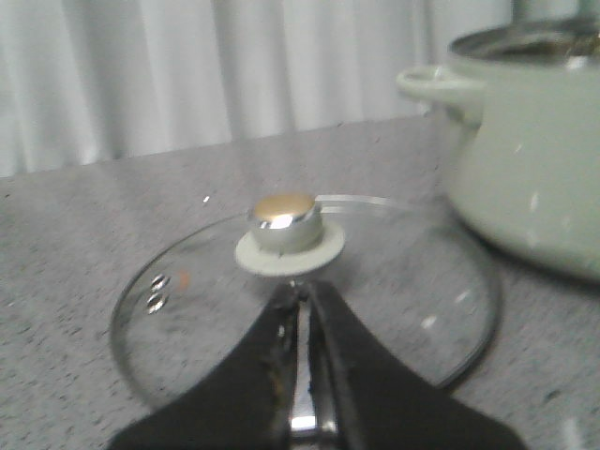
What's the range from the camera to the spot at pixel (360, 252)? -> Its depth is about 34.3 centimetres.
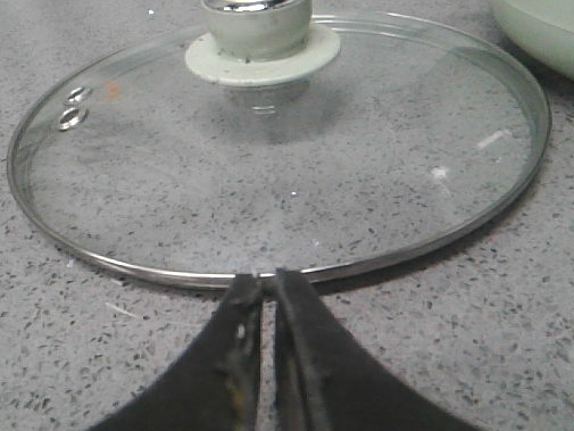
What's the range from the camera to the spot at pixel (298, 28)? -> Its depth is about 23.2 centimetres.
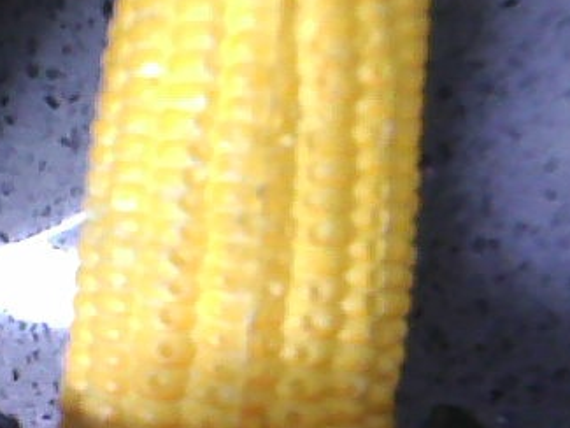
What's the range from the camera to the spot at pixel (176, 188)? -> Its depth is about 10.7 centimetres.
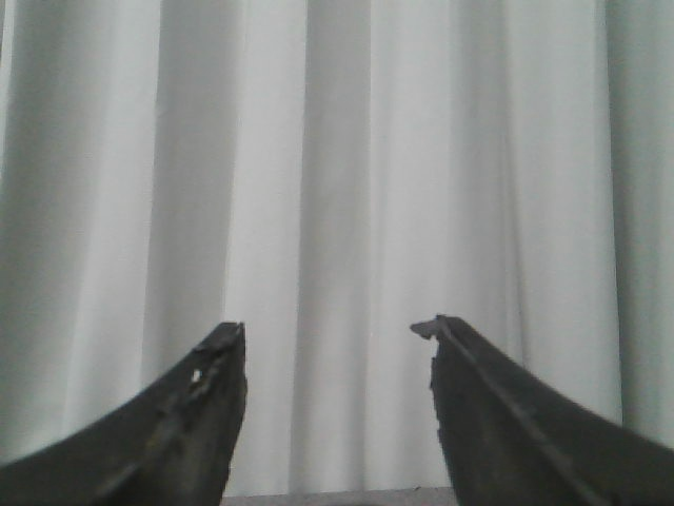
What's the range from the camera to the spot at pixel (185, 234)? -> Its depth is about 64.6 centimetres.
